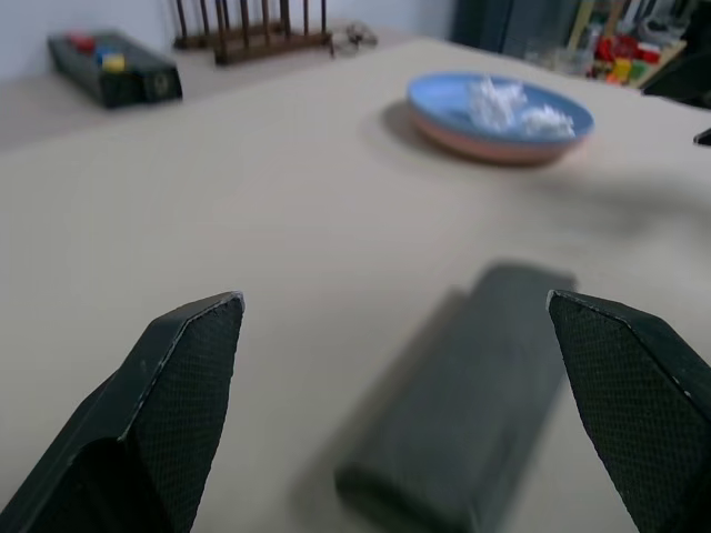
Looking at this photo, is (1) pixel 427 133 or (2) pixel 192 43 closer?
(1) pixel 427 133

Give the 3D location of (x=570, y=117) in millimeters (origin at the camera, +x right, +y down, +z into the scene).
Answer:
(223, -156, 464)

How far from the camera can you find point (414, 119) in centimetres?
43.6

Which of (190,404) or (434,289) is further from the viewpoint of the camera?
(434,289)

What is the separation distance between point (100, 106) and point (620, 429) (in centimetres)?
55.2

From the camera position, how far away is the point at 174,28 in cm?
64.1

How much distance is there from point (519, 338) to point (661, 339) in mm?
135

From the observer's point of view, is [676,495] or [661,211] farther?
[661,211]

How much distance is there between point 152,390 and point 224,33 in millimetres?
721

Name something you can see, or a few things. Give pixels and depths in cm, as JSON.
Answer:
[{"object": "case", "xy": [478, 389], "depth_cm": 17.7}]

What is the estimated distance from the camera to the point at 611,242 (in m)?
0.319

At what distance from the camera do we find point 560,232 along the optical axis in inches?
12.85

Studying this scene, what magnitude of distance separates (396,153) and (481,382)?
0.278 metres

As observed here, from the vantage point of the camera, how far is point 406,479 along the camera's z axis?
0.477ft

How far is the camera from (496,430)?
0.536ft

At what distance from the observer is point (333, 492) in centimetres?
17.4

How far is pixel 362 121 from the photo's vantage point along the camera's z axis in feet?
1.524

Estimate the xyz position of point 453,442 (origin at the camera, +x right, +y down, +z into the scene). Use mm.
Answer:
(34, 63, 157)
